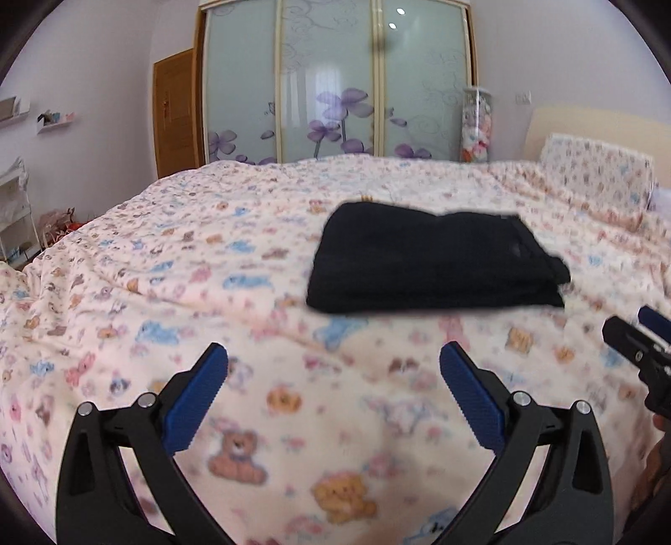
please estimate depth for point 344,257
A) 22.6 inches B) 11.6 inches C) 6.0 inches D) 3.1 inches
B)

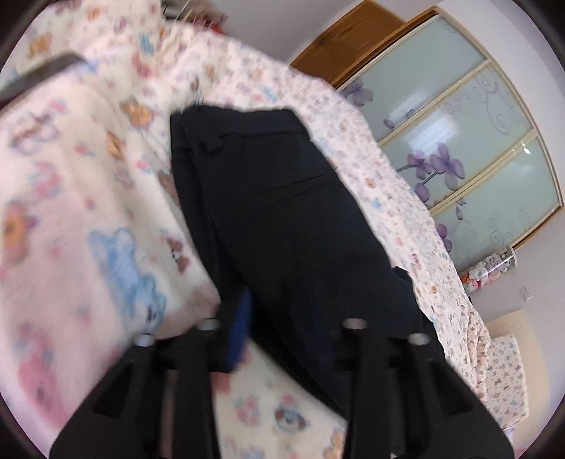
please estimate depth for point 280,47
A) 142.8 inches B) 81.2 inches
B)

